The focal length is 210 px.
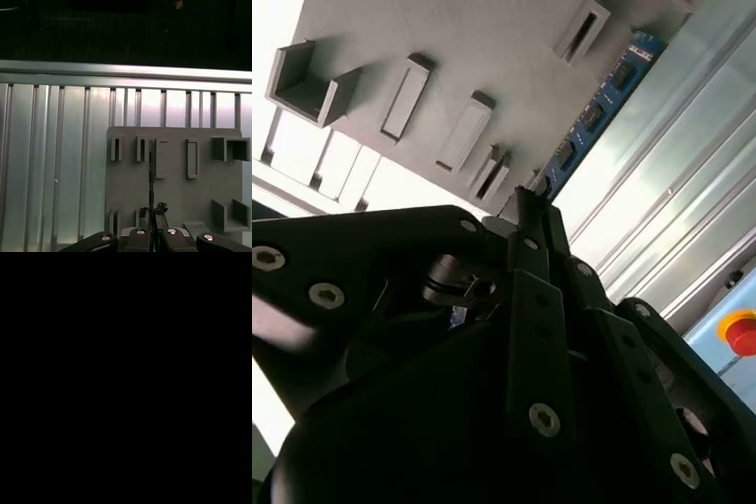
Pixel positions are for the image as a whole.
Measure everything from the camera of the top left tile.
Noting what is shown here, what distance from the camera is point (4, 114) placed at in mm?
326

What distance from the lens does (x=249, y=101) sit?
32.0 cm

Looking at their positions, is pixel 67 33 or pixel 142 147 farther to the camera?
pixel 67 33

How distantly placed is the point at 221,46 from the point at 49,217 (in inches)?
47.26

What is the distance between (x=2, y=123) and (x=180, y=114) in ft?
0.892

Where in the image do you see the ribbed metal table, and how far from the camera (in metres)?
(70, 157), 0.319 metres

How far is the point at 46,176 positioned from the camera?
0.319 meters

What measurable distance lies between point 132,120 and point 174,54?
0.935 meters

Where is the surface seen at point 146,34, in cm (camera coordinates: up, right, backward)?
(50.7, 11.3, -114.9)

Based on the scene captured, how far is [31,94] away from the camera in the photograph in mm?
328

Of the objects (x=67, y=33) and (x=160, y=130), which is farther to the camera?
(x=67, y=33)

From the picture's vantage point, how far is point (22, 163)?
0.321 meters

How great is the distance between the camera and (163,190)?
308 millimetres

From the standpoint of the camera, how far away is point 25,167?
0.320 metres

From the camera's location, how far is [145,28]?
3.781ft

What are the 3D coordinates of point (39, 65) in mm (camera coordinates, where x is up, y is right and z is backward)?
(94, -133, -328)

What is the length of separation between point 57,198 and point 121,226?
0.344 feet

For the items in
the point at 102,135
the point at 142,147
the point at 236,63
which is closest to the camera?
the point at 142,147
